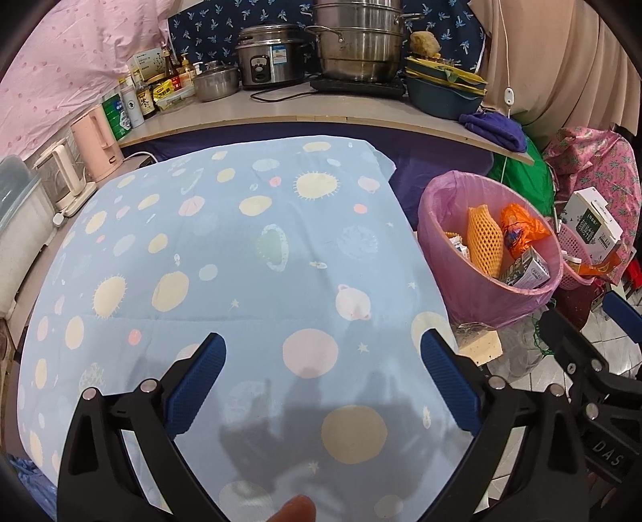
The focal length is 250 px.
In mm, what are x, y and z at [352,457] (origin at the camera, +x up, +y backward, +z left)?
(-155, -148, -25)

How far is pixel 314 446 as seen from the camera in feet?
0.505

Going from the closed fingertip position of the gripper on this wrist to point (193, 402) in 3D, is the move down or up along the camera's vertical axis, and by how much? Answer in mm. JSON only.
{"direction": "down", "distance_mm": 19}

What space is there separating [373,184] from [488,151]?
462 mm

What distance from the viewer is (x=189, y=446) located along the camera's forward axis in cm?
14.4

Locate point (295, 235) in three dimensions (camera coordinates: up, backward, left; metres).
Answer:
(0.030, -0.292, 0.031)

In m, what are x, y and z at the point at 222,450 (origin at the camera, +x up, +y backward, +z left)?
(-0.157, -0.147, 0.082)

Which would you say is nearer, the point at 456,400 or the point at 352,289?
the point at 456,400

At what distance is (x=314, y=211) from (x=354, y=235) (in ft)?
0.209

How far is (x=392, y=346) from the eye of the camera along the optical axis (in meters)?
0.210

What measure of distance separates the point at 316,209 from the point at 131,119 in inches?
37.56

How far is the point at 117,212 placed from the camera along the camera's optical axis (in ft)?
1.134

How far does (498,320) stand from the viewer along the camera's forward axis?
0.261 m

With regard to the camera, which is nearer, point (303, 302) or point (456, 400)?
point (456, 400)

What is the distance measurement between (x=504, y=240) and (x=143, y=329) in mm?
523

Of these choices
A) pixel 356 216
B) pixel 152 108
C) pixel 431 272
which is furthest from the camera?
pixel 152 108

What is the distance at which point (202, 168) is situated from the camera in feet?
1.322

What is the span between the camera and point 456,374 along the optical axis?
7.4 centimetres

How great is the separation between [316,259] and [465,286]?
0.580ft

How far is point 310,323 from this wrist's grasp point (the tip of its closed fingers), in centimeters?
9.6

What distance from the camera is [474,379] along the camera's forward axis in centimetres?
6.8

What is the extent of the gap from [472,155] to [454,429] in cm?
67.0

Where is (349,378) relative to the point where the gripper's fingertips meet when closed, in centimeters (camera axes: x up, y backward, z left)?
(-6.5, -6.1, -2.4)

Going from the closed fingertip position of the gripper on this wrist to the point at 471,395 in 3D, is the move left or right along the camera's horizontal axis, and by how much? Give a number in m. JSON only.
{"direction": "right", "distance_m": 0.050}

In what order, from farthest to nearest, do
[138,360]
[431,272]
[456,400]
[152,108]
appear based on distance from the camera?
[152,108] > [431,272] > [138,360] > [456,400]

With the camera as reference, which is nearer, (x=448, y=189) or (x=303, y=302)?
(x=303, y=302)

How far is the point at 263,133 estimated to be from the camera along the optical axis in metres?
0.533
